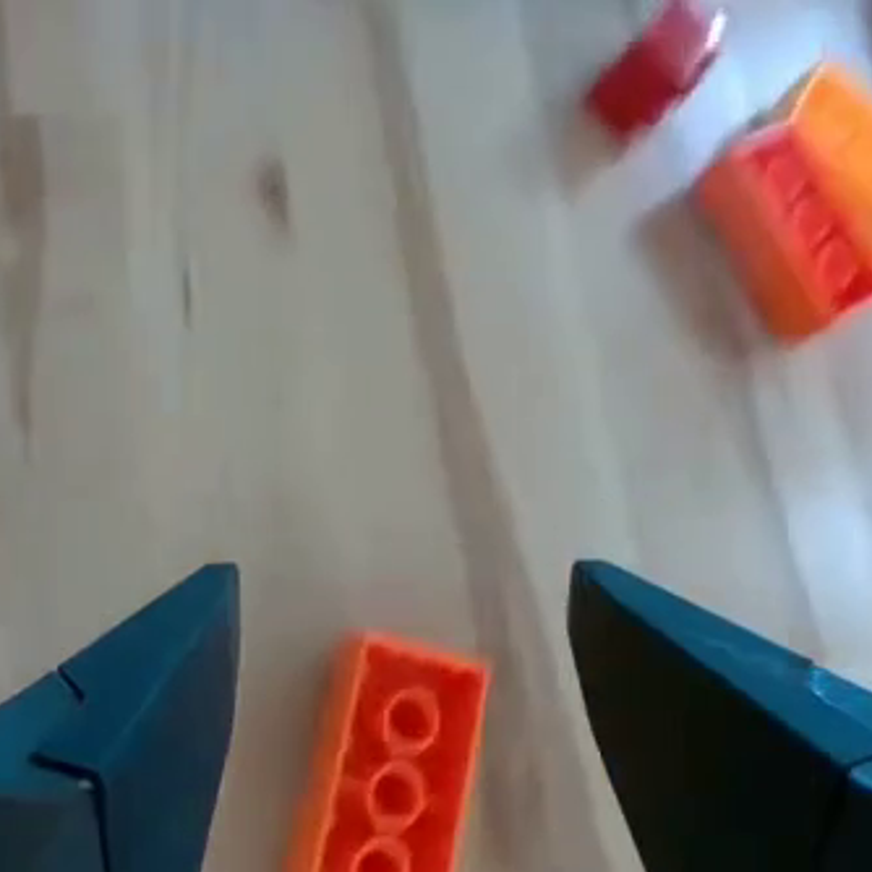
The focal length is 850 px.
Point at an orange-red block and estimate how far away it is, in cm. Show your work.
Pixel: (369, 865)
Edge pixels: (312, 781), (463, 809)
Size in the image = √((463 − 312)² + (809 − 781)²) = 154 px
Real size ≈ 3.4 cm
Distance from the camera = focal length × real size ÷ size in the image = 850 × 3.4 ÷ 154 = 18.8 cm
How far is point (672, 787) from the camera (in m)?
0.09
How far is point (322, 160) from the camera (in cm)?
24.3
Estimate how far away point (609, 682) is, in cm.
10.0
